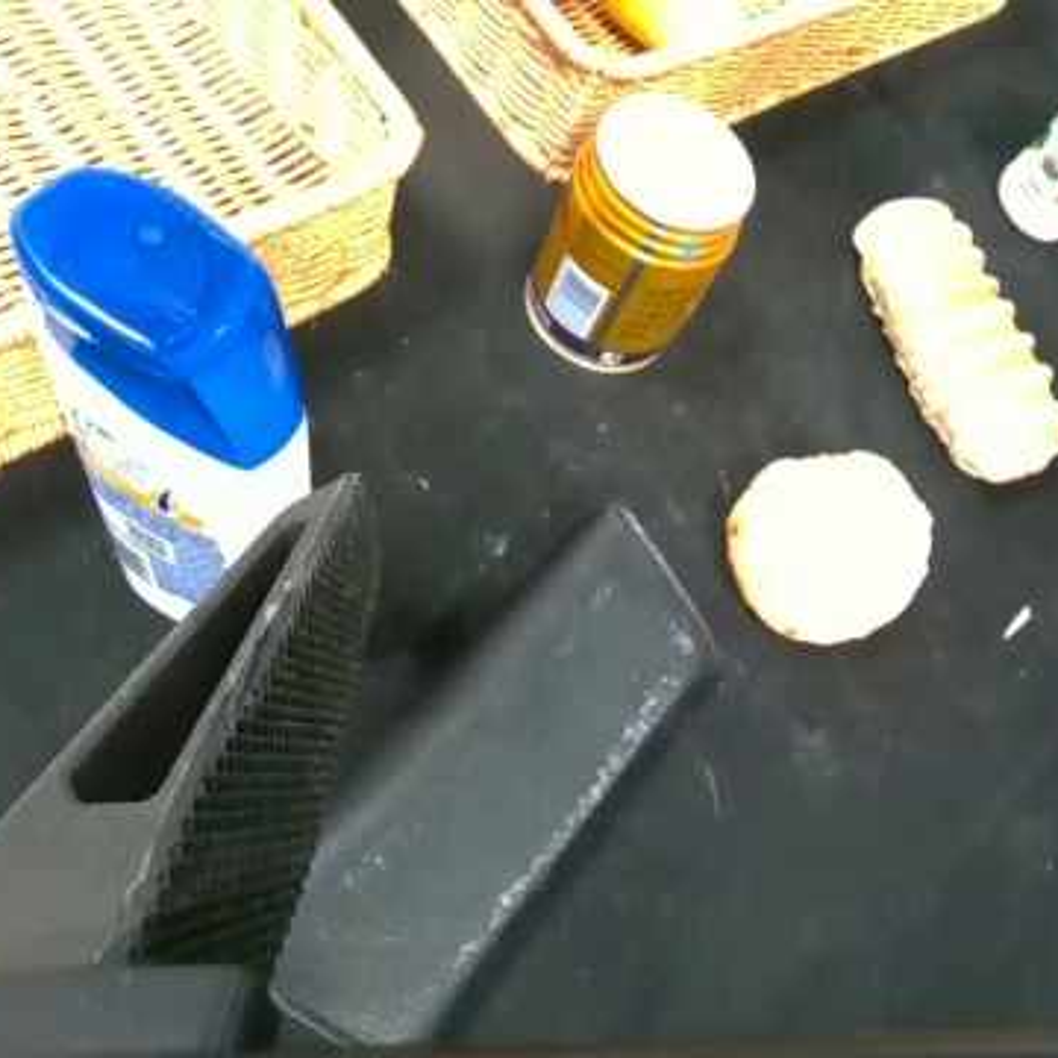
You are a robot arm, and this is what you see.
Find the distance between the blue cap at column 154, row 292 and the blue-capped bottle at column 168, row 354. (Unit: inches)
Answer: About 0.5 inches
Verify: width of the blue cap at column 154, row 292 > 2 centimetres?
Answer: Yes
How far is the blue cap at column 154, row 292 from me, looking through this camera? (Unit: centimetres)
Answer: About 16.7 centimetres
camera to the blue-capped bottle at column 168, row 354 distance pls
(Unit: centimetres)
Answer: About 16.6 centimetres
